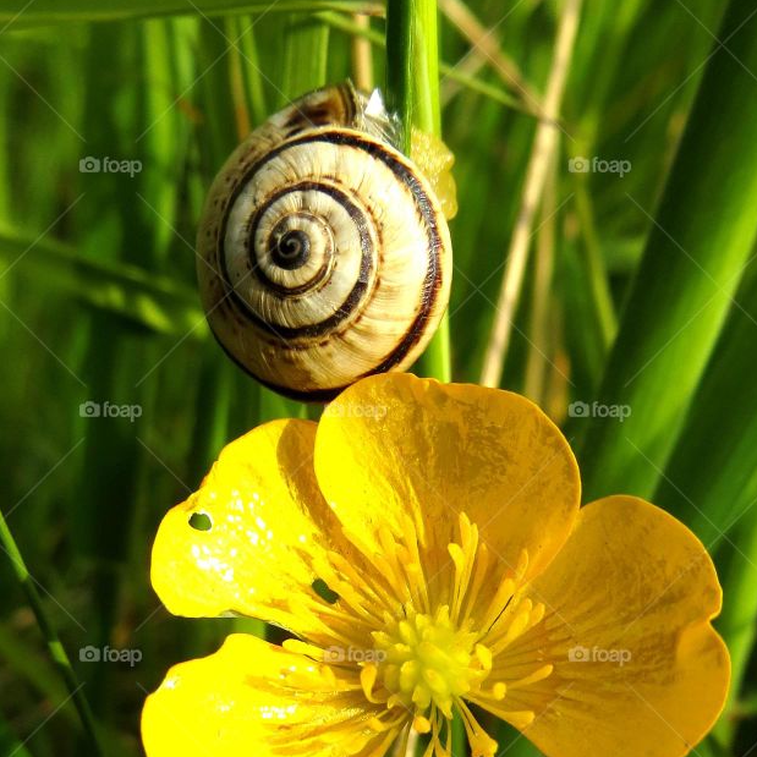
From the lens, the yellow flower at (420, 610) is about 0.075 meters away.
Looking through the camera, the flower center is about 0.072 meters away.
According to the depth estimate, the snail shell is 0.067 meters from the camera.
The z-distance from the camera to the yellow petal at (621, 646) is 0.071 meters.
